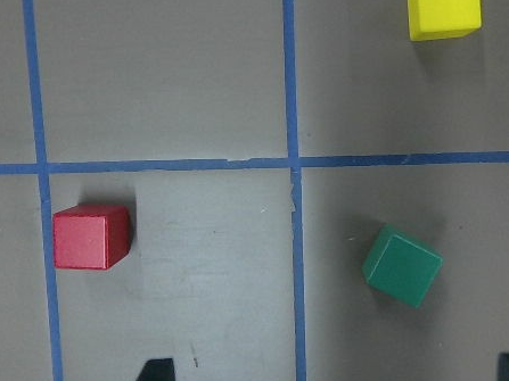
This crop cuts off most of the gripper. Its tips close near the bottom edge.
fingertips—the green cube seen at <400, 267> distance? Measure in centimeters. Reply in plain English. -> The Euclidean distance from the gripper fingertips to the green cube seen at <400, 267> is 30.1 centimetres.
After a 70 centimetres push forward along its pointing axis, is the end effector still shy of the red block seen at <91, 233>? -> No.
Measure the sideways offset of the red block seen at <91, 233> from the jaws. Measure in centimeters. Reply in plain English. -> Taken left-right from the claw, the red block seen at <91, 233> is located 18.7 centimetres left.
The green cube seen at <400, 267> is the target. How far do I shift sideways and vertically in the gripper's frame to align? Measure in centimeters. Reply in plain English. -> Aligning the claw with the green cube seen at <400, 267> in the gripper frame takes 7.8 centimetres right and 5.1 centimetres down.
